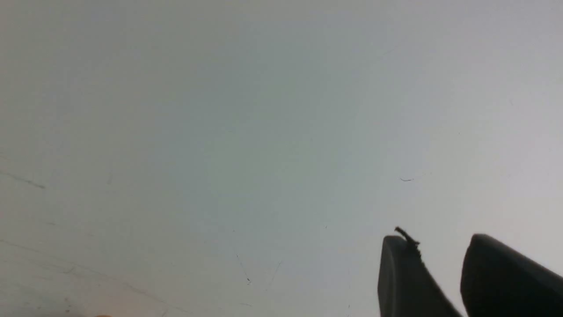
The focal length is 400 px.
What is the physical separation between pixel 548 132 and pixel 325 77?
0.289m

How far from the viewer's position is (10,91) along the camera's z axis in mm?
480

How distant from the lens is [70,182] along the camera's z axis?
0.502m

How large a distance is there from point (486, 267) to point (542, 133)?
0.482 metres

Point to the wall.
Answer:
(264, 131)

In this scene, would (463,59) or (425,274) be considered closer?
(425,274)

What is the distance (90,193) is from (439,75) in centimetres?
45.7

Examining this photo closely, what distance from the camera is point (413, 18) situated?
1.542ft

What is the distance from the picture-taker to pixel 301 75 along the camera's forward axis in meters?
0.481

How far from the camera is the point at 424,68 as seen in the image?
482mm

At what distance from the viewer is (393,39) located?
475 millimetres

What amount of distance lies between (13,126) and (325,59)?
389 mm

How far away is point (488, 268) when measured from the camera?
0.105 metres

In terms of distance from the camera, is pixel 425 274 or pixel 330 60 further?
pixel 330 60

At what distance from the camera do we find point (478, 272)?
10.8cm

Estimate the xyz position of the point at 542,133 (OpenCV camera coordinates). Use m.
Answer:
(0.324, -0.038, 0.500)

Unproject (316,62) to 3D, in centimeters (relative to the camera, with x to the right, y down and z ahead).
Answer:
(4.0, -12.2, 47.8)
